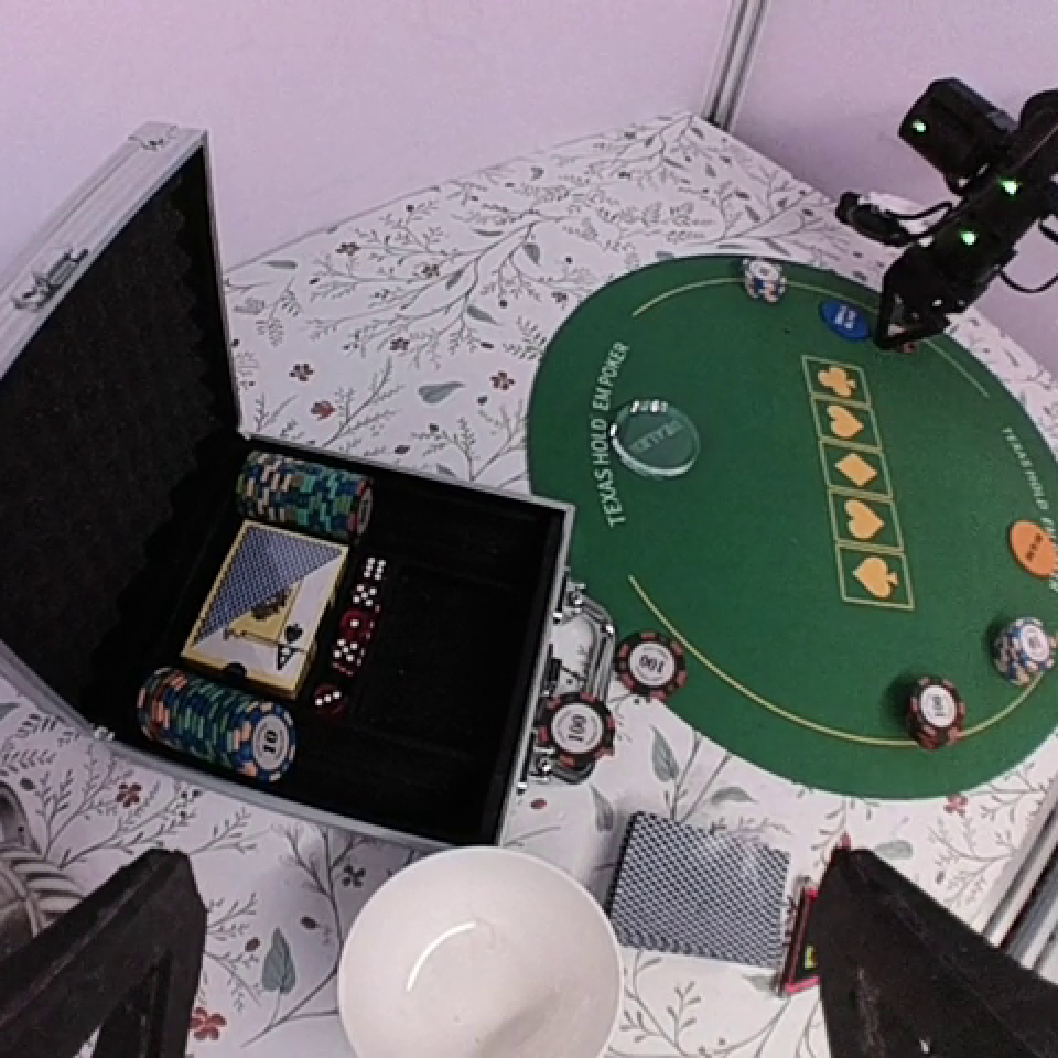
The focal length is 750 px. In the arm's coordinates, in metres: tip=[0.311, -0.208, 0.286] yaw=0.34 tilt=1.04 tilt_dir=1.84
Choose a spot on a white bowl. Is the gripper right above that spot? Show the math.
White bowl: pixel (483, 953)
Going straight down, the gripper lands at: (446, 943)
Error right in the picture: about 0.018 m
Error up in the picture: about -0.004 m
Picture right, in the arm's axes = (cos(yaw), sin(yaw)) = (cos(0.34), sin(0.34)) = (0.943, 0.333)
Picture up, in the arm's axes = (-sin(yaw), cos(yaw)) = (-0.333, 0.943)
Move = error right * picture right + error up * picture up = 0.018 * (0.943, 0.333) + (-0.004) * (-0.333, 0.943) = (0.018, 0.002) m
New position = tip + move = (0.311, -0.208) + (0.018, 0.002) = (0.329, -0.206) m
Distance to move = sqrt(0.018^2 + 0.002^2) = 0.018 m
Lined up (within 0.02 m)? 0.018 < 0.02, so yes
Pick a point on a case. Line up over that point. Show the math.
Case: pixel (42, 494)
Going straight down, the gripper lands at: (446, 943)
Error right in the picture: about -0.167 m
Error up in the picture: about 0.139 m
Picture right, in the arm's axes = (cos(yaw), sin(yaw)) = (cos(0.34), sin(0.34)) = (0.943, 0.333)
Picture up, in the arm's axes = (-sin(yaw), cos(yaw)) = (-0.333, 0.943)
Move = error right * picture right + error up * picture up = -0.167 * (0.943, 0.333) + 0.139 * (-0.333, 0.943) = (-0.204, 0.075) m
New position = tip + move = (0.311, -0.208) + (-0.204, 0.075) = (0.107, -0.133) m
Distance to move = sqrt((-0.204)^2 + 0.075^2) = 0.217 m
Lined up to begin with (within 0.02 m)? 0.217 >= 0.02, so no
